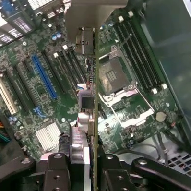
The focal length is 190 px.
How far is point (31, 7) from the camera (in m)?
0.31
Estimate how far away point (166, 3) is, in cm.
24.7
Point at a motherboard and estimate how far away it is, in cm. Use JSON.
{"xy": [32, 111], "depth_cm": 36.7}
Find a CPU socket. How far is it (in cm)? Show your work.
Pixel: (116, 71)
Opposite edges: (101, 99), (135, 80)
Size in pixels = sqrt((135 - 101)^2 + (99 - 80)^2) = 39 px
Physical size: about 7.5 cm
Depth = focal length * physical size / size in pixels = 190 * 7.5 / 39 = 36.5 cm
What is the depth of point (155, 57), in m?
0.36
